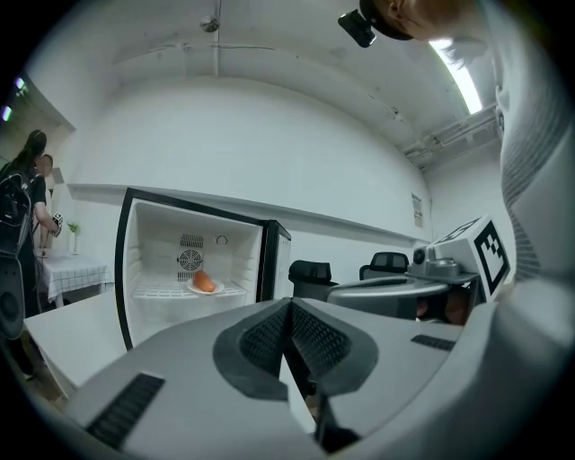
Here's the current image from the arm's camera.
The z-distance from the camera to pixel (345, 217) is 1.257 meters.
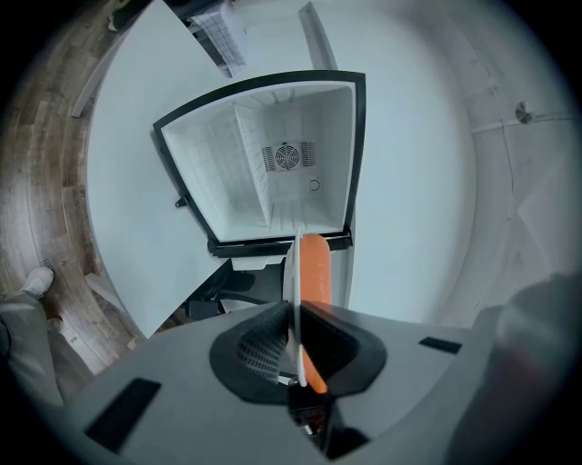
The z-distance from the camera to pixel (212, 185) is 0.404 meters.
